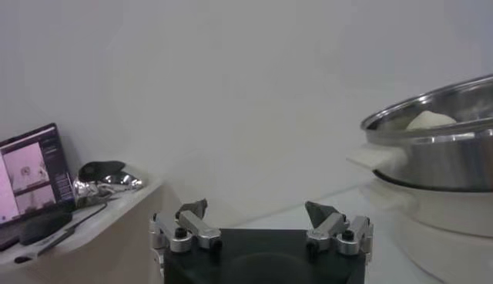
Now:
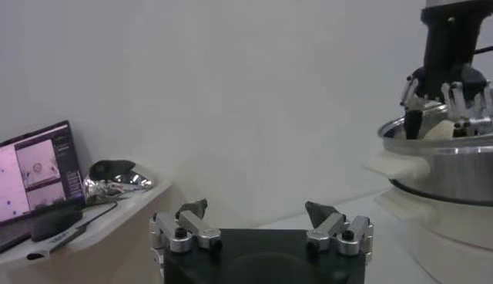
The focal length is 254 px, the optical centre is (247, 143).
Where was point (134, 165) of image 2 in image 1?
[124, 166]
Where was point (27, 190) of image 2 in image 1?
[16, 194]
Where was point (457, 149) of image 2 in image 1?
[433, 138]
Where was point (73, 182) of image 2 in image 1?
[63, 185]
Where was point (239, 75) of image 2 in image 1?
[226, 72]
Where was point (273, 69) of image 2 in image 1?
[259, 65]
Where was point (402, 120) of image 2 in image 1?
[384, 112]
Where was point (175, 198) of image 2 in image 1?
[166, 197]
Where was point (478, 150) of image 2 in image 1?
[453, 138]
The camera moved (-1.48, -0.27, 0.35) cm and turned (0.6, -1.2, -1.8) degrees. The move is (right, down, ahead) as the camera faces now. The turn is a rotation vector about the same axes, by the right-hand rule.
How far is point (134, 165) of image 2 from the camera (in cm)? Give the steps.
Same point in image 1: (124, 166)
Lens distortion: small
With the camera's turn undone = (124, 166) rotated by (-0.6, 1.2, 1.8) degrees = (130, 165)
Parallax in x = 130 - 134 = -4 px, too small to triangulate
Estimated depth: about 73.1 cm
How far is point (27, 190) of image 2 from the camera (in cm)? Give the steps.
Same point in image 1: (16, 194)
Lens distortion: small
With the camera's turn undone = (16, 194) rotated by (-0.6, 1.2, 1.8) degrees = (24, 189)
Parallax in x = 24 - 27 = -3 px, too small to triangulate
Estimated depth: about 79.1 cm
